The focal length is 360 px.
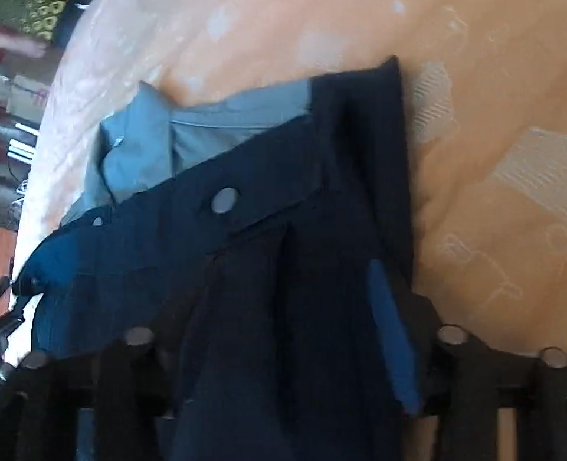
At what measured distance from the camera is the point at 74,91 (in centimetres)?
68.8

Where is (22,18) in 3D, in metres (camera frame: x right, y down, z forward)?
(-0.945, -0.706, 0.889)

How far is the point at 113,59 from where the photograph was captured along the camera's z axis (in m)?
0.504

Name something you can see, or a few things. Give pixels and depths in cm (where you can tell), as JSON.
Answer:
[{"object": "patterned orange sheet", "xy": [564, 70], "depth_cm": 9.1}, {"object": "round snap button", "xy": [225, 200]}]

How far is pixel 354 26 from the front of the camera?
168 mm

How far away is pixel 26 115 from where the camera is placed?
1.512 m

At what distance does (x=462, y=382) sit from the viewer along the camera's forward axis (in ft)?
0.212

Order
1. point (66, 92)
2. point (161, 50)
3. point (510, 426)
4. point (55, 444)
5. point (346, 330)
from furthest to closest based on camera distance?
point (66, 92), point (161, 50), point (346, 330), point (510, 426), point (55, 444)

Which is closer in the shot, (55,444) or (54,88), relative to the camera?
(55,444)

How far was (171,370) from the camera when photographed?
0.075 meters

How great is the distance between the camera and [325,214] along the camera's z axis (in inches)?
5.58

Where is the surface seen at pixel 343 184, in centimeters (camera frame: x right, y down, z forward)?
(2.3, -1.7, 13.7)

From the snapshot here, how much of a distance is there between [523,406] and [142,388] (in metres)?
0.085

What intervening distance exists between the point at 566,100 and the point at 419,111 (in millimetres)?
60

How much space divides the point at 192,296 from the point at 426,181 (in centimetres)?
9.0

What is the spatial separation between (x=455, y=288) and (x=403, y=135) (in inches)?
2.39

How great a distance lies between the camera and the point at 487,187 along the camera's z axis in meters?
0.110

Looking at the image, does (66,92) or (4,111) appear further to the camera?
(4,111)
